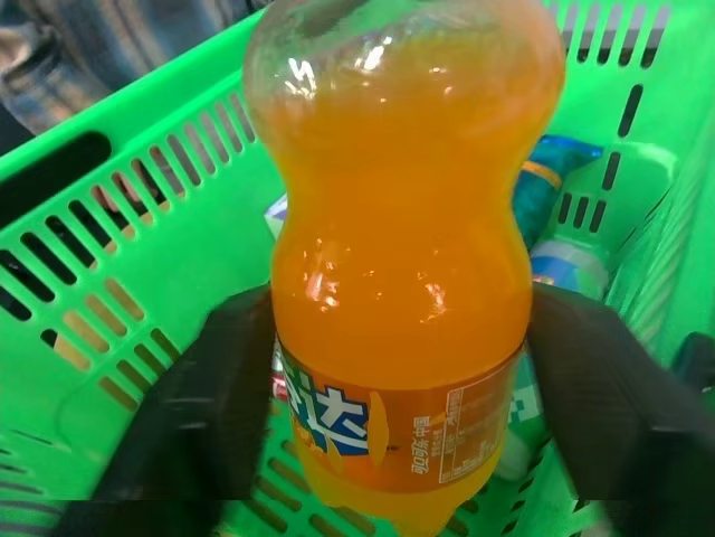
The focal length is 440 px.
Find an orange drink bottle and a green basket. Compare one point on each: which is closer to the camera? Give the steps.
Orange drink bottle: pixel (402, 280), depth ≈ 7.8 cm
Green basket: pixel (134, 280), depth ≈ 25.1 cm
Depths: 7.8 < 25.1
Closer to the camera: orange drink bottle
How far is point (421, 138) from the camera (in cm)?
7.1
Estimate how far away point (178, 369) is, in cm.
7.3
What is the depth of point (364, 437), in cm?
9.1
